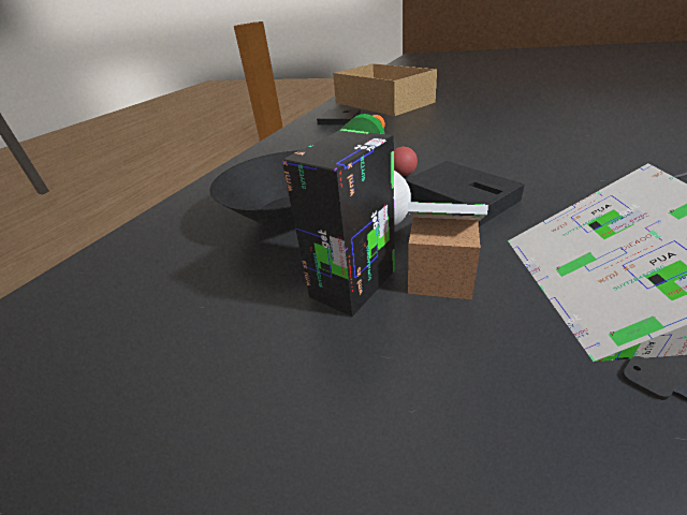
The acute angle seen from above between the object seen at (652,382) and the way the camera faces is 37°.
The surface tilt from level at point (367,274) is 90°.
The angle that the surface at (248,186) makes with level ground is 47°.
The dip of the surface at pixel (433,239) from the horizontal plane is 2°.
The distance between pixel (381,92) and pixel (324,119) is 5.3 inches.
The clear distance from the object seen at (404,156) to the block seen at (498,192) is 1.0 inches.
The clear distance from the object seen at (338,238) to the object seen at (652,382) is 7.0 inches.
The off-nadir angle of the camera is 54°.
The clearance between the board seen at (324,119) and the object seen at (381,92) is 1.3 inches.
